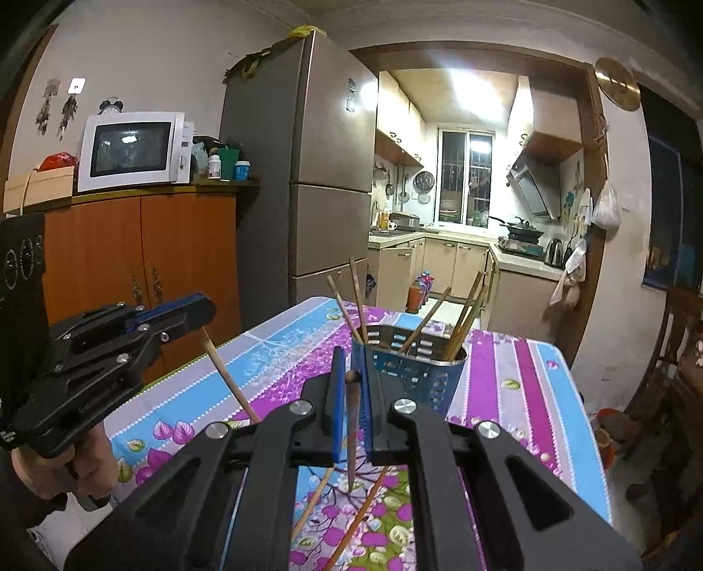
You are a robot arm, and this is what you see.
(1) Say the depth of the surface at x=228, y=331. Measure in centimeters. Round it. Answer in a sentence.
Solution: From the lens, the surface at x=228, y=331 is about 106 cm away.
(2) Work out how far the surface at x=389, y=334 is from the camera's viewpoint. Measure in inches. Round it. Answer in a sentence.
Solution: The range from the camera to the surface at x=389, y=334 is 15 in.
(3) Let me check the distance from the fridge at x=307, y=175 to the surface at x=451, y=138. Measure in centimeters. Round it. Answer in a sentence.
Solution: Between the fridge at x=307, y=175 and the surface at x=451, y=138, the distance is 311 cm.
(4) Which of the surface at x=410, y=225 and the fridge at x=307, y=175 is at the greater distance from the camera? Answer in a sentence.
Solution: Given the surface at x=410, y=225 and the fridge at x=307, y=175, the farther one from the lens is the surface at x=410, y=225.
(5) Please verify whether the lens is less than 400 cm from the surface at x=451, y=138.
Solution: Yes.
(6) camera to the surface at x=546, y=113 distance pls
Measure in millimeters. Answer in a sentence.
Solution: The surface at x=546, y=113 has a depth from the camera of 1080 mm.
